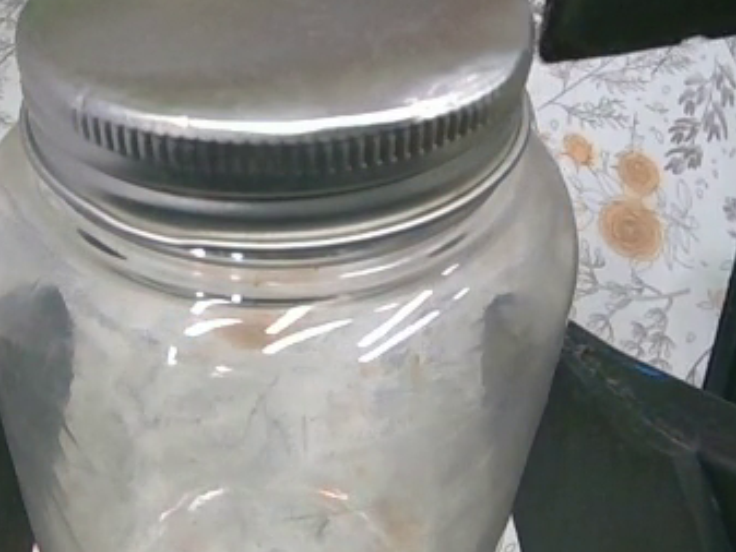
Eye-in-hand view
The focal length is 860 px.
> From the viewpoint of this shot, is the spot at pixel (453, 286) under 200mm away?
Yes.
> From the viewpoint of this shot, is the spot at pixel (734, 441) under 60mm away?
No.
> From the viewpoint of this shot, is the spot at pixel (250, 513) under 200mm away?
Yes.
